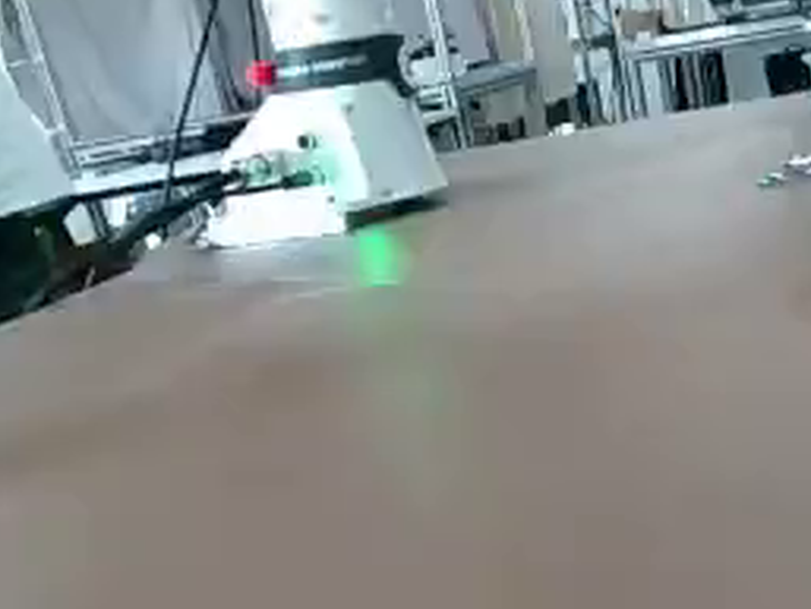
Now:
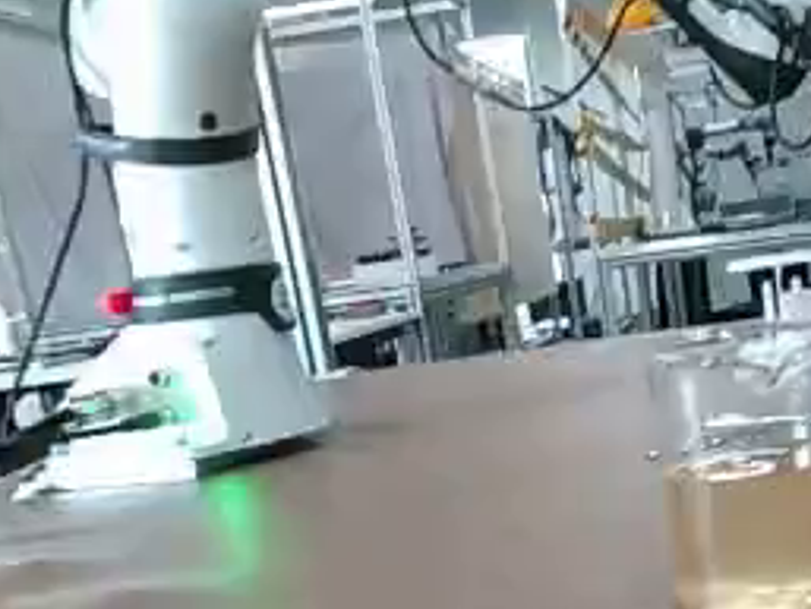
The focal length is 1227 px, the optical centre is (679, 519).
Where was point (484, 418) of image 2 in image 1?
[588, 174]
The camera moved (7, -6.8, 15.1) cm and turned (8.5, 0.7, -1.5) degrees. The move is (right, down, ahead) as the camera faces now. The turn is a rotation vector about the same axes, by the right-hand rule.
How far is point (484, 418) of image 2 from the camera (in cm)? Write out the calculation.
Same point in image 1: (588, 174)
Lens distortion: small
Corrected for the turn = (588, 174) rotated by (-8.5, -0.7, 1.5) degrees = (582, 361)
Shift in x = 582 - 484 = 98 px
Pixels from centre = 582 - 679 = -97 px
Depth = (focal length * move right - pixels from centre * move ahead) / shift = (1227 * 7 - (-97) * 15.1) / 98 = (8589 - (-1464.7)) / 98 = 10053.7 / 98 = 102.6 cm
